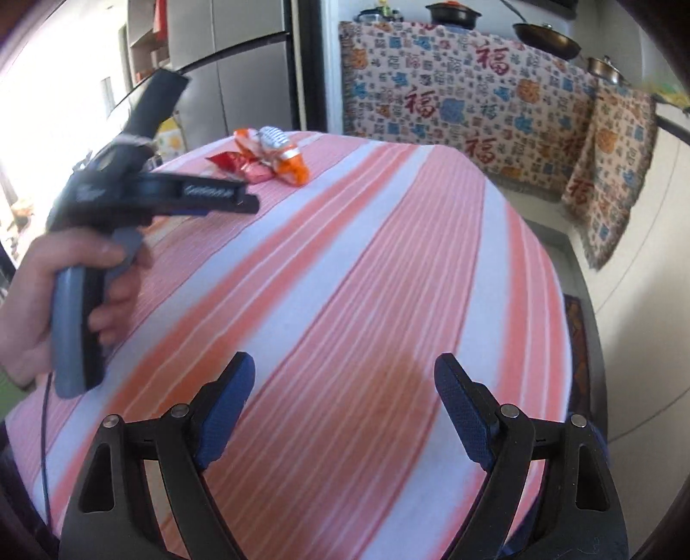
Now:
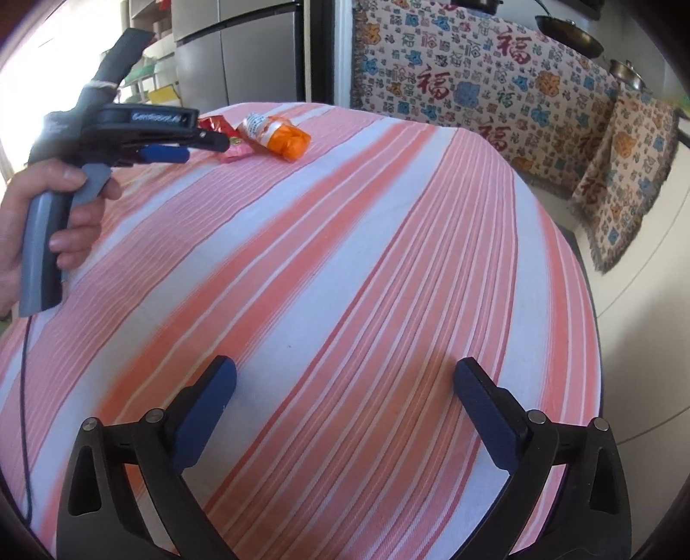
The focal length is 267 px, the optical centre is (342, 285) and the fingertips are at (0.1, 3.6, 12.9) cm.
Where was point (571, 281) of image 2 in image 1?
[534, 274]
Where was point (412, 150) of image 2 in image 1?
[392, 169]
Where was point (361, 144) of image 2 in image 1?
[348, 167]
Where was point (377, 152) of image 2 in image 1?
[361, 173]
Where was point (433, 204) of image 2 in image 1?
[406, 213]
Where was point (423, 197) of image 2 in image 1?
[398, 208]
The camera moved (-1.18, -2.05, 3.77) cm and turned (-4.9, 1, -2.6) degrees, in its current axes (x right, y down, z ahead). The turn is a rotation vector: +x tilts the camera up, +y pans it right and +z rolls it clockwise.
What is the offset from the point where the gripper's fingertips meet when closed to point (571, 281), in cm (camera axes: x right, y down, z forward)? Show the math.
Same point in image 1: (534, 274)
Lens distortion: too large to triangulate
Estimated depth ~ 13.5 cm
Right of the camera ~ 15.9 cm
Down from the camera ~ -0.3 cm
Offset = (right, down, depth) - fingertips = (15.9, -0.3, 13.5) - (0.1, 3.6, 12.9) = (15.8, -3.9, 0.6) cm
Between the fingers? no
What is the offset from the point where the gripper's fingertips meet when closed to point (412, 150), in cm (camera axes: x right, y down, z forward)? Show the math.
Same point in image 1: (392, 169)
Lens distortion: too large to triangulate
Estimated depth ~ 25.0 cm
Right of the camera ~ 7.5 cm
Down from the camera ~ -14.3 cm
Offset = (right, down, depth) - fingertips = (7.5, -14.3, 25.0) - (0.1, 3.6, 12.9) = (7.4, -17.9, 12.1) cm
Between the fingers? no
